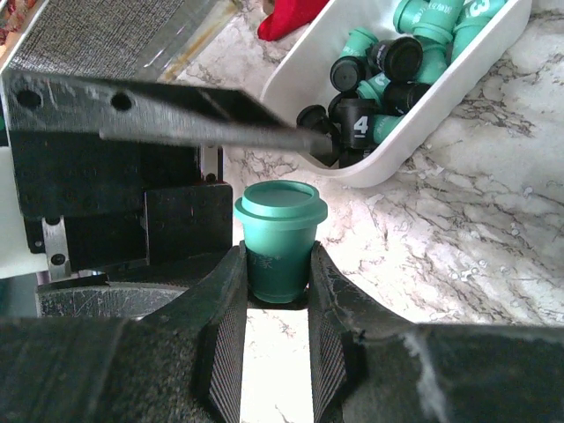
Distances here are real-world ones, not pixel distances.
Give an estimate of the distance between the spot at pixel (370, 320) and the spot at pixel (269, 172). -> about 347mm
Guess how far the spot at pixel (370, 320) is from the lens. -> about 72mm
For this image, determine the depth of the spot at pixel (421, 316). -> about 273mm
I'm wondering how far the spot at pixel (197, 33) is from the spot at pixel (389, 159). -> about 463mm
Give the 3D distance separating the spot at pixel (421, 316) and the spot at pixel (83, 164). -> about 254mm
How much distance separates the camera from the spot at pixel (204, 274)? -> about 161mm
